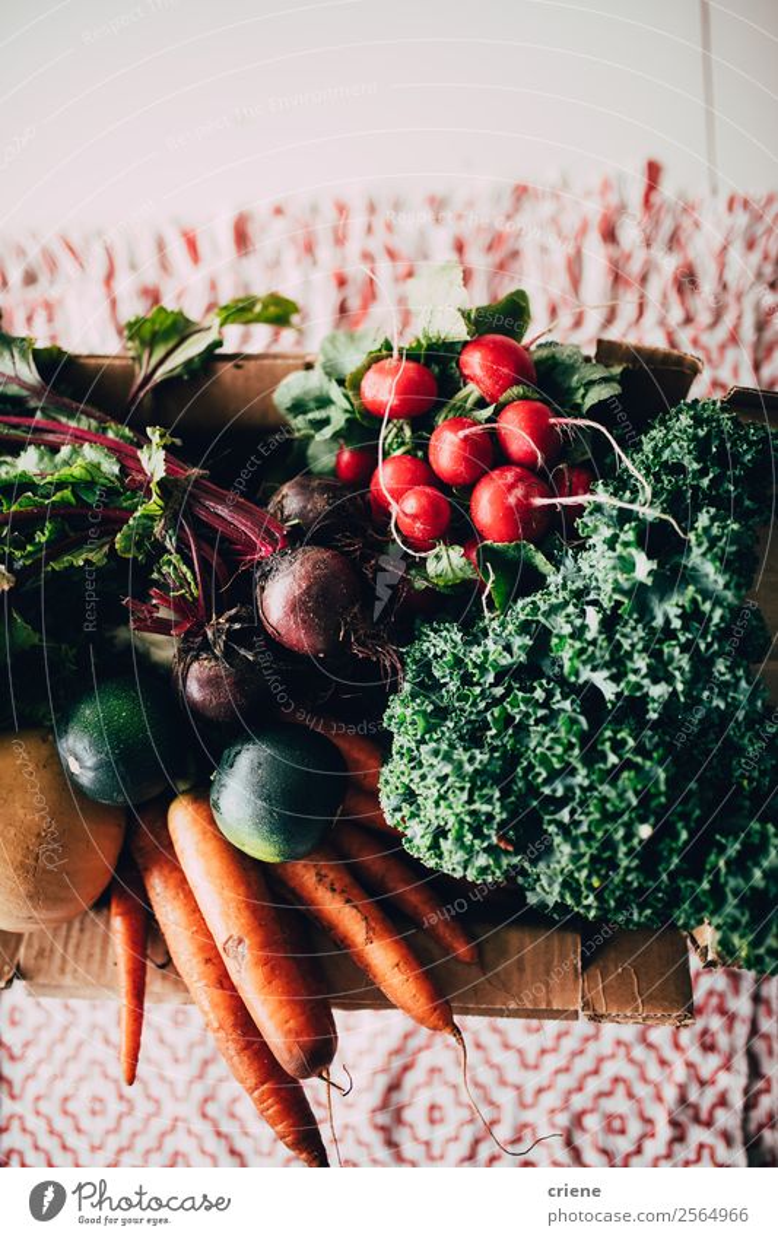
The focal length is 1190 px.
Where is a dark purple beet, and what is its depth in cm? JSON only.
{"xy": [311, 601], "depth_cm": 52.3}
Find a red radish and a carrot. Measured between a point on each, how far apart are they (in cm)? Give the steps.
Red radish: at (510, 505), depth: about 52.9 cm
Carrot: at (219, 993), depth: about 57.8 cm
Difference in the image plane: about 26.8 cm
Depth difference = 57.8 - 52.9 = 4.9 cm
Distance = sqrt(difference in the image plane^2 + depth difference^2) = sqrt(26.8^2 + 4.9^2) = 27.2 cm
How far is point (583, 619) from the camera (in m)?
0.496
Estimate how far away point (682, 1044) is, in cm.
70.3
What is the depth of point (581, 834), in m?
0.489
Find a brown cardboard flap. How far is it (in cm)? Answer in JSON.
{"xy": [486, 988], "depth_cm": 56.7}
